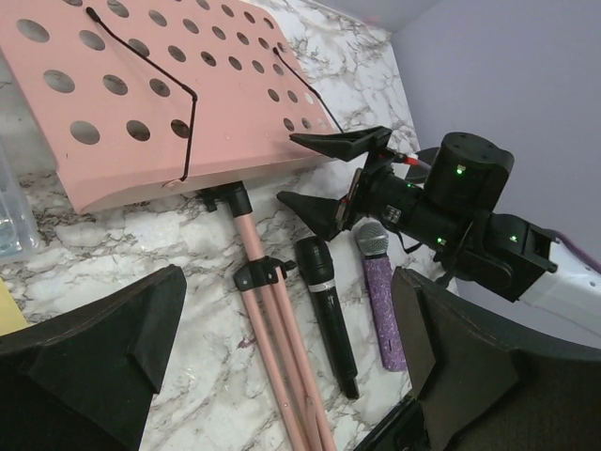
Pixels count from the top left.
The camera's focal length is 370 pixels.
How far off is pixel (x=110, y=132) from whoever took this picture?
roughly 27.8 cm
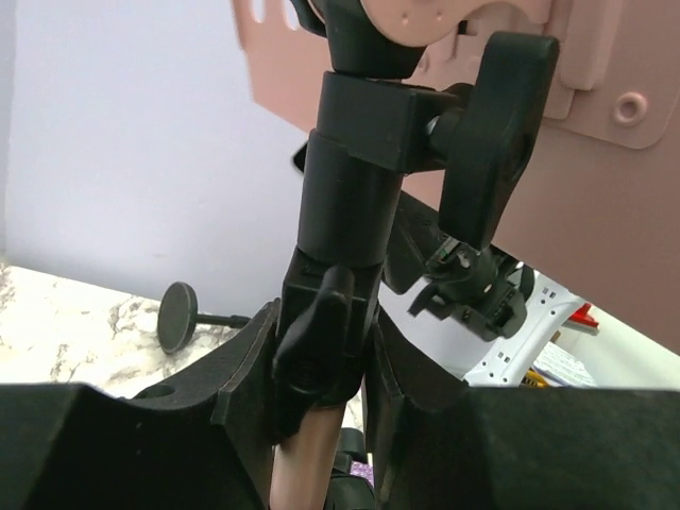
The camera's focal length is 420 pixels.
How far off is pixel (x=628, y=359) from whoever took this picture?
roughly 219.7 cm
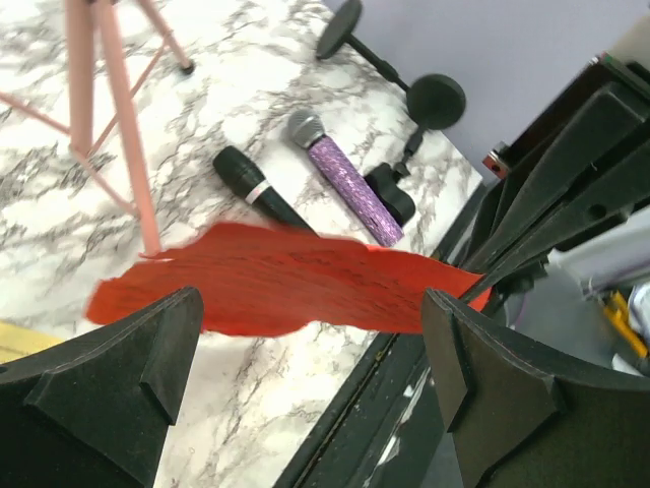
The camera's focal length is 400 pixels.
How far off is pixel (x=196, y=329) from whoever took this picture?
roughly 14.6 cm
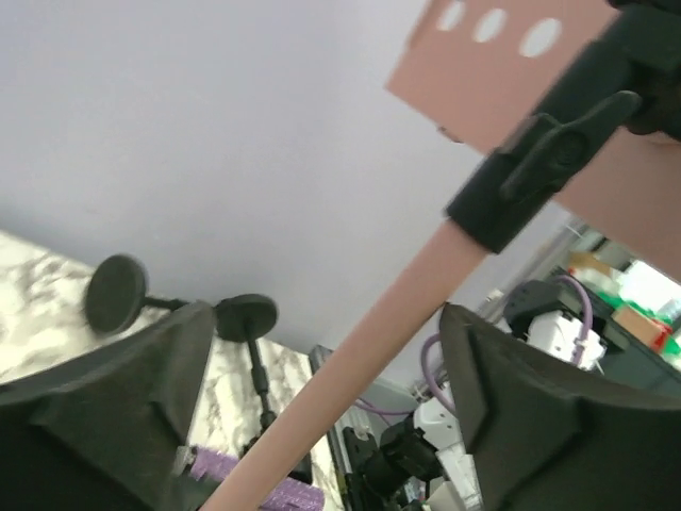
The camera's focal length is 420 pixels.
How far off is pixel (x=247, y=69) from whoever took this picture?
roughly 60.5 cm
